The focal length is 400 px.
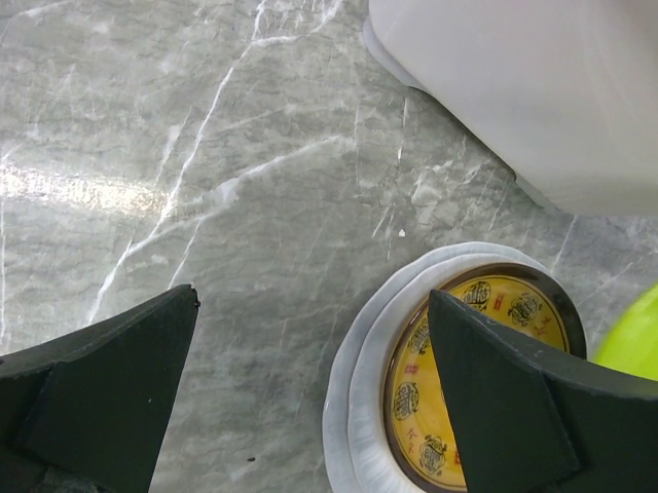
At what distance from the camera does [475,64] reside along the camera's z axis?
8.49 inches

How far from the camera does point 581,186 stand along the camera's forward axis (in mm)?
261

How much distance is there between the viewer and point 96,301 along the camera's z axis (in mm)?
216

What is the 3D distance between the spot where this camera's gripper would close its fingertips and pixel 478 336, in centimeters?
6.7

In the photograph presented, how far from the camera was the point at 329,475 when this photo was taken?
0.713 ft

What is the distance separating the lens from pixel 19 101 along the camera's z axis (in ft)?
0.670

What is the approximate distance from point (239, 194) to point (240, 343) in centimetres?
9.0

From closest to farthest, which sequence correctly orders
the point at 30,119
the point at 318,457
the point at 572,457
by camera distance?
the point at 572,457 < the point at 30,119 < the point at 318,457

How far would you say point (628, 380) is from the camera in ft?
0.225

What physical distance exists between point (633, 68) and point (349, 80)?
6.25 inches

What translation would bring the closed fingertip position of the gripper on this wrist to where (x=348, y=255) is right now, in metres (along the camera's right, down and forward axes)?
(0.019, -0.014, 0.119)

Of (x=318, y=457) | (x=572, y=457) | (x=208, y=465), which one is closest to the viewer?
(x=572, y=457)

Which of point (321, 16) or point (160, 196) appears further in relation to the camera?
point (321, 16)

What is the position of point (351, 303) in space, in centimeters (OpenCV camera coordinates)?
(1.6, 3.6, 26.8)

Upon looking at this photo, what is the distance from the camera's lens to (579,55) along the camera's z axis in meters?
0.172

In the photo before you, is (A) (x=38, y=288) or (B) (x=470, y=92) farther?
(B) (x=470, y=92)

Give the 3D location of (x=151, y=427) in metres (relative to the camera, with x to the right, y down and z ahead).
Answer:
(-0.050, 0.051, 0.113)

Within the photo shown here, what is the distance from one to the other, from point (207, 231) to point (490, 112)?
0.187m

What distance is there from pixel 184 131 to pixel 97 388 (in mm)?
179

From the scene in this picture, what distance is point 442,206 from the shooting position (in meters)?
0.295

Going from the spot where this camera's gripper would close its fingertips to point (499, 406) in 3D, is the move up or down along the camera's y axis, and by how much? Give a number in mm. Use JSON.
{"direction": "down", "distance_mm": 17}

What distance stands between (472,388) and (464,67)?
188 millimetres

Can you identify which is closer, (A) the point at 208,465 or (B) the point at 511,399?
(B) the point at 511,399

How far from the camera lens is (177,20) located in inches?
9.11

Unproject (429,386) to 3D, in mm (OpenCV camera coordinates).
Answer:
(62, 84, 246)

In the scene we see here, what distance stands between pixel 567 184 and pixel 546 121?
65 mm

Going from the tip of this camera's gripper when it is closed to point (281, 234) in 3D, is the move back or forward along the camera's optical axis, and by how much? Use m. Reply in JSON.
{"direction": "forward", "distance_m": 0.103}
